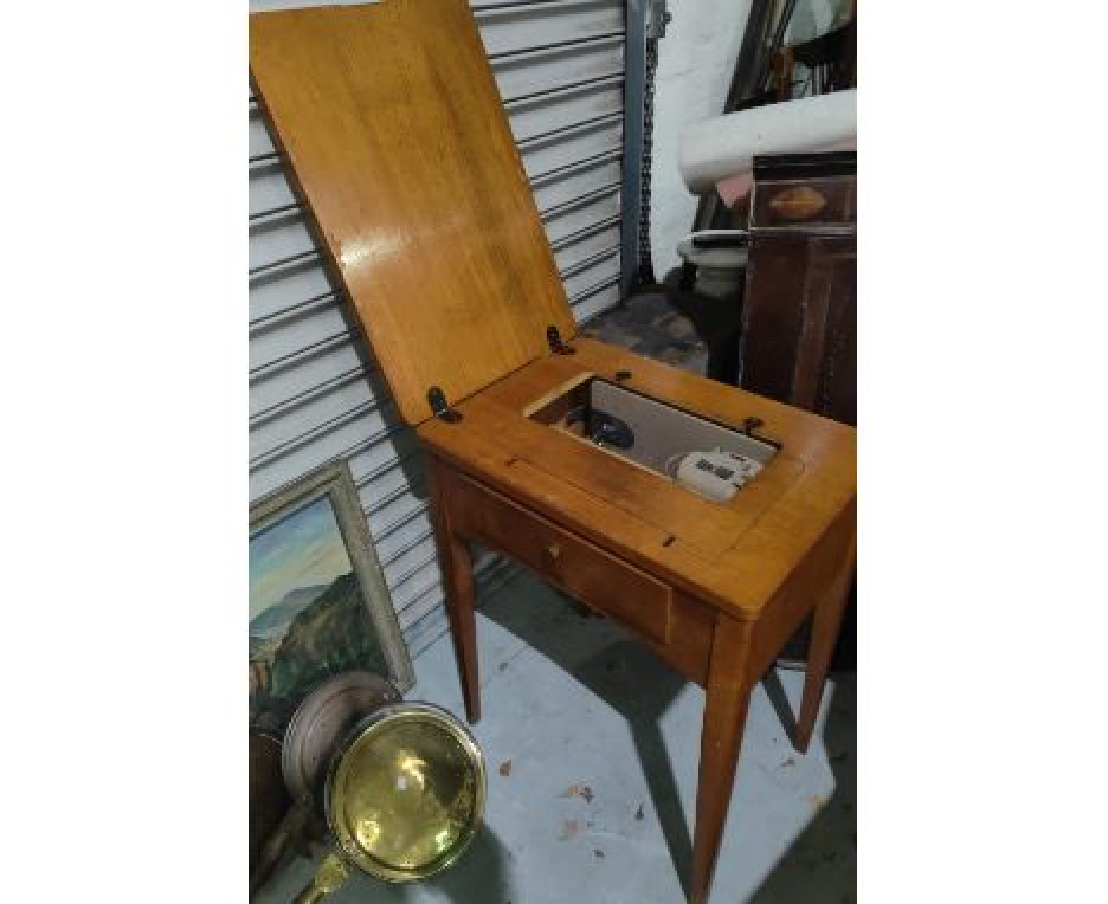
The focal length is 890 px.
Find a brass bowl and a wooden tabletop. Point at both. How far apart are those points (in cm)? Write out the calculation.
Brass bowl: pixel (406, 791), depth ≈ 141.0 cm
Wooden tabletop: pixel (652, 500), depth ≈ 124.5 cm
Offset across the image ≈ 60.1 cm
Depth offset = 141.0 − 124.5 = 16.5 cm
Straight-line distance = √(offset across the image² + depth offset²) = √(60.1² + 16.5²) = 62.3 cm
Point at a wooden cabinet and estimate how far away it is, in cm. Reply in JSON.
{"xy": [806, 304], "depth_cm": 163.5}
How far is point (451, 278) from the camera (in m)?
1.48
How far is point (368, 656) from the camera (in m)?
1.81
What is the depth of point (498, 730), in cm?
181.5
